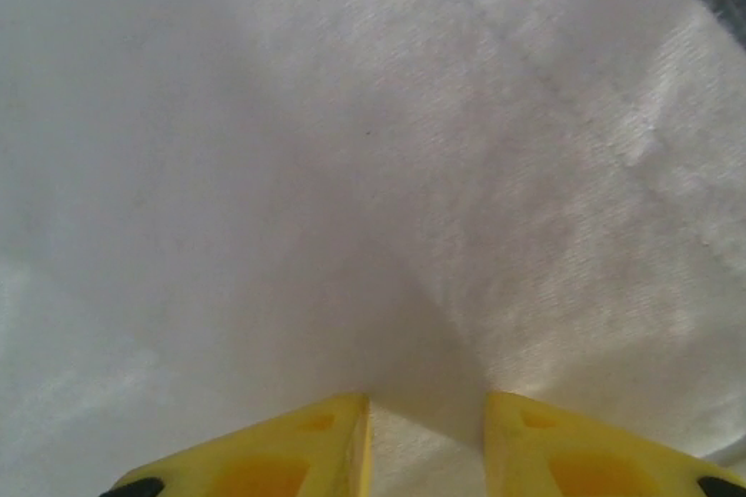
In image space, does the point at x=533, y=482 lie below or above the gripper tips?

below

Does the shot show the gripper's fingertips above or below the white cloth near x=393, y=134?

below

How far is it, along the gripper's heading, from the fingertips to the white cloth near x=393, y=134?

0.018 m

